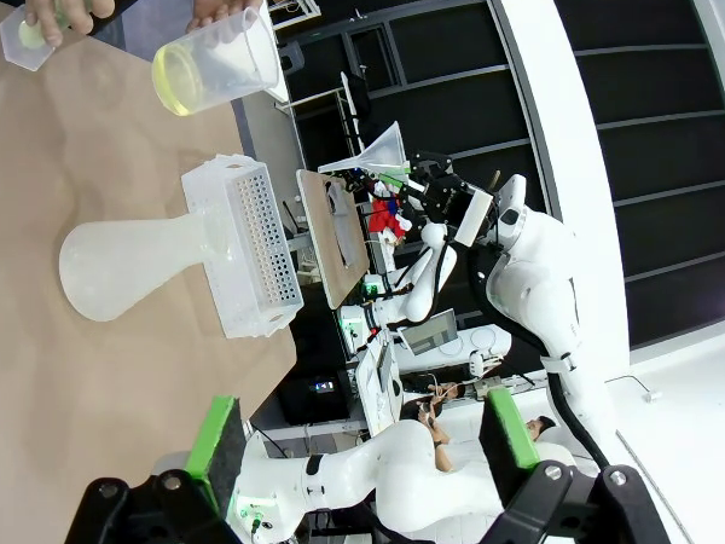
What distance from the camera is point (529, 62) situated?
13.126 ft

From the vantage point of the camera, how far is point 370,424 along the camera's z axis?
188.2cm

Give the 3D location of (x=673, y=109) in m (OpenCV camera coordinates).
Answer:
(3.498, -1.858, 3.803)

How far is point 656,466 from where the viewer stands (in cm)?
279.8

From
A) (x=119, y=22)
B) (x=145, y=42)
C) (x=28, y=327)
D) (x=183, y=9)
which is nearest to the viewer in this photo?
(x=28, y=327)

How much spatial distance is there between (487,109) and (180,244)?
4.758 m

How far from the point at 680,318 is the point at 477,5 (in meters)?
4.406

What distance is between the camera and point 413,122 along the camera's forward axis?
469.2 centimetres

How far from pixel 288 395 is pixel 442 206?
2.413m

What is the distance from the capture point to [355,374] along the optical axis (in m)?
1.851

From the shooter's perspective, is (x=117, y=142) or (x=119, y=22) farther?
(x=119, y=22)

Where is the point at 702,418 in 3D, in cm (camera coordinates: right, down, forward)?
(318.6, 135.2, 303.5)

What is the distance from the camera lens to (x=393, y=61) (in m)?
4.596

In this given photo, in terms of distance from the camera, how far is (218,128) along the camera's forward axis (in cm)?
80.0

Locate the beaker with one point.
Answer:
[216, 69]

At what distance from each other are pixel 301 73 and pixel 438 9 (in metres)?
1.797

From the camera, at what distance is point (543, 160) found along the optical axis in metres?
4.269

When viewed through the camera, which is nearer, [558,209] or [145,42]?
[145,42]
